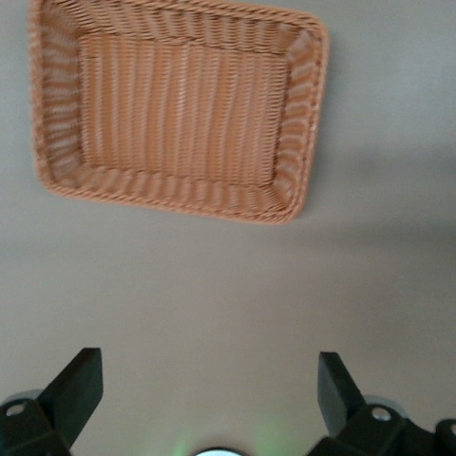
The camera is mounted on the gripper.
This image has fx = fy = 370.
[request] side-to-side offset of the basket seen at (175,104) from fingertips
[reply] 2.7 inches left
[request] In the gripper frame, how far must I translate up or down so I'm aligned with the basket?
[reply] 7.9 inches up
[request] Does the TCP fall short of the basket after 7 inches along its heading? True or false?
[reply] true
